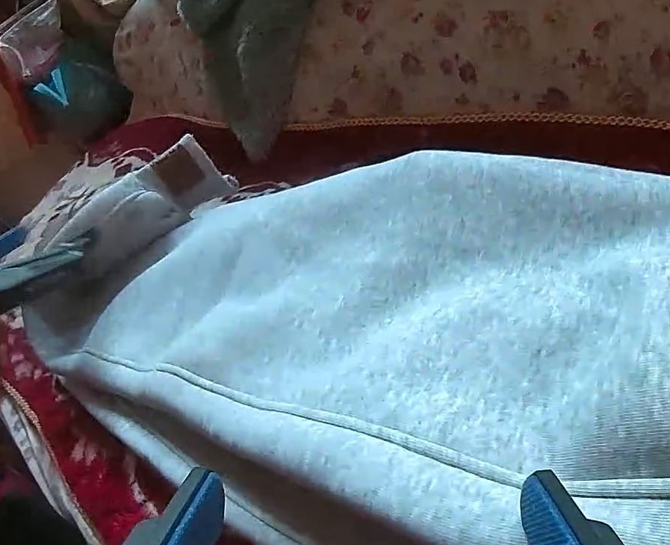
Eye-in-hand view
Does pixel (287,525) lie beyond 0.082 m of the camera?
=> yes
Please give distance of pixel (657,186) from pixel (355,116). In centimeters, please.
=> roughly 40.6 cm
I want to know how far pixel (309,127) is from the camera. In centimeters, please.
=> roughly 57.5 cm
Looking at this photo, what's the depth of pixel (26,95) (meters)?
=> roughly 0.882 m
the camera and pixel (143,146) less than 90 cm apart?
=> yes
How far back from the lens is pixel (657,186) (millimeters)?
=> roughly 164 mm
